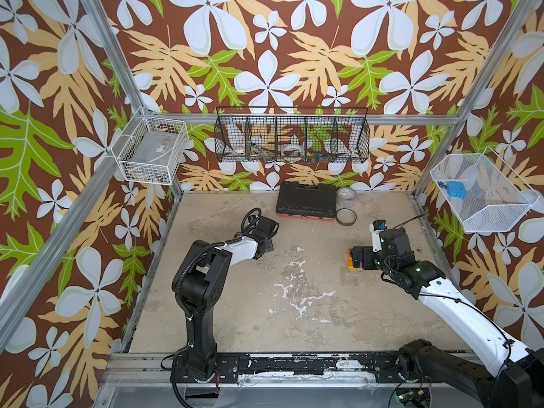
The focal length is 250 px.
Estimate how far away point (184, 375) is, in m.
0.743
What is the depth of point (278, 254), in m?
1.010
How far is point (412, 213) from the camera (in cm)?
115.9
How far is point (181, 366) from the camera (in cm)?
75.8
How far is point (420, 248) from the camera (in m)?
1.027
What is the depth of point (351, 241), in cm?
102.0
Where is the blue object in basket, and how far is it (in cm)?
(454, 188), 87.5 cm
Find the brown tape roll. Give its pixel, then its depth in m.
(344, 217), 1.123 m
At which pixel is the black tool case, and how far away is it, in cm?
(318, 202), 113.7 cm
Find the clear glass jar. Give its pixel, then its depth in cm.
(345, 197), 120.7 cm
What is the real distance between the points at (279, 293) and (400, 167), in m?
0.792
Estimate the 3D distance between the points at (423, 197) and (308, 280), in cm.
74.7
